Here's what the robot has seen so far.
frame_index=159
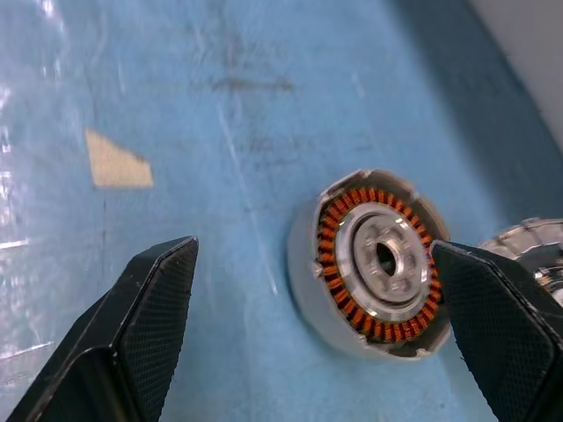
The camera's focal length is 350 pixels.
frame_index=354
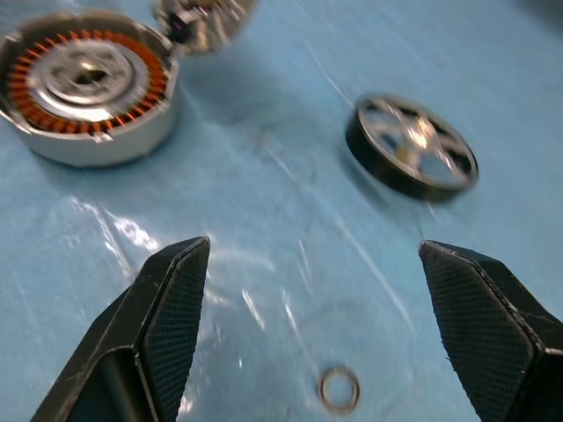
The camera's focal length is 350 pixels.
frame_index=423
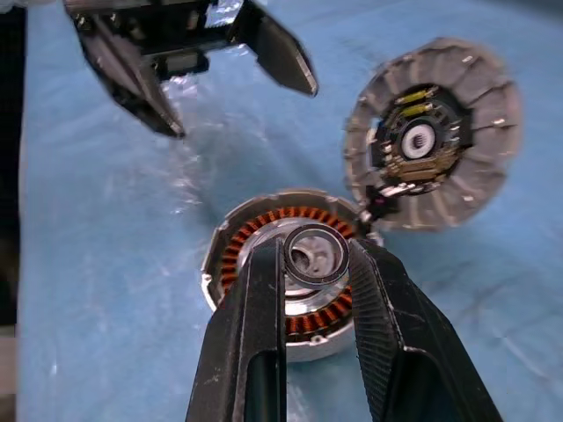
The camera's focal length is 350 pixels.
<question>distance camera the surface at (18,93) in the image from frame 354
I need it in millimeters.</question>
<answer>175 millimeters.</answer>
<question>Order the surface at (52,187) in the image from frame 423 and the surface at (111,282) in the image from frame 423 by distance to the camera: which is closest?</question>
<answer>The surface at (111,282) in the image from frame 423.</answer>
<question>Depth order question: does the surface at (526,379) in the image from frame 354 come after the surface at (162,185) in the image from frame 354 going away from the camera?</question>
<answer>Nope.</answer>
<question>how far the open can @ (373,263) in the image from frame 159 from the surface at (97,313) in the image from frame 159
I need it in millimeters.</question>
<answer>130 millimeters.</answer>
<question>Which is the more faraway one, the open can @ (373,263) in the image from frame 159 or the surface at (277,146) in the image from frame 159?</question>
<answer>The surface at (277,146) in the image from frame 159.</answer>
